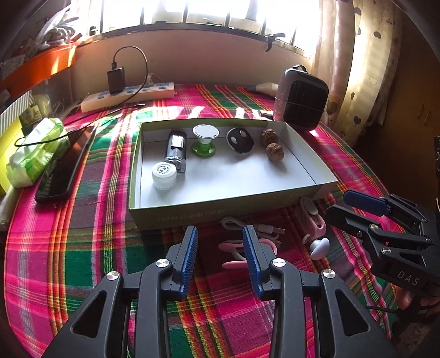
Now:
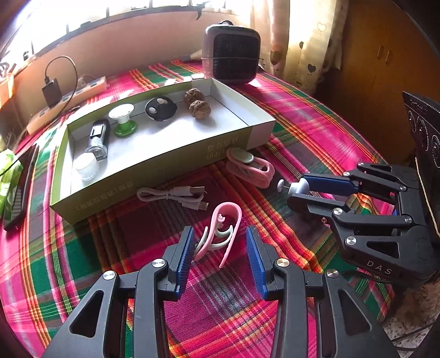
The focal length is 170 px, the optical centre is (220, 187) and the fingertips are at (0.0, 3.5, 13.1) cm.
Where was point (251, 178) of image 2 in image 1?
[306, 228]
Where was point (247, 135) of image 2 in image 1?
[317, 190]
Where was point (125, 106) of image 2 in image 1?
[210, 128]
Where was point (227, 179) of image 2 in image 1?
[294, 224]
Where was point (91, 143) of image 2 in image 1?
[171, 153]
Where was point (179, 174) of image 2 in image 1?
[260, 211]
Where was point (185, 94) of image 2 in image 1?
[262, 132]
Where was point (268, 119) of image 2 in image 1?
[332, 179]
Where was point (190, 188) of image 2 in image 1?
[273, 228]
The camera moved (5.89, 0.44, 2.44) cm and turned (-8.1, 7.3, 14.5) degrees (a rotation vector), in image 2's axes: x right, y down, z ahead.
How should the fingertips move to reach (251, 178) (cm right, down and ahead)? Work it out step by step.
In image 1: (306, 228)
Lens distortion: too large to triangulate
Depth by eye: about 15.8 cm
Right of the camera = (x - centre x) * depth / focal length = (251 - 220) * 15.8 / 170 = 2.9 cm
Down from the camera = (y - centre y) * depth / focal length = (178 - 187) * 15.8 / 170 = -0.8 cm
From the fingertips = (right, down, depth) - fingertips = (2.9, -0.8, 15.8) - (0.0, 3.5, 13.1) = (2.9, -4.3, 2.7) cm
Between the fingers? no
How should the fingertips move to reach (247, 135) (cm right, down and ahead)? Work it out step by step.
In image 1: (317, 190)
Lens distortion: too large to triangulate
Depth by eye: about 16.5 cm
Right of the camera: about 2.8 cm
Down from the camera: about -5.3 cm
From the fingertips = (right, down, depth) - fingertips = (2.8, -5.3, 16.5) - (0.0, 3.5, 13.1) = (2.8, -8.8, 3.4) cm
Between the fingers? no
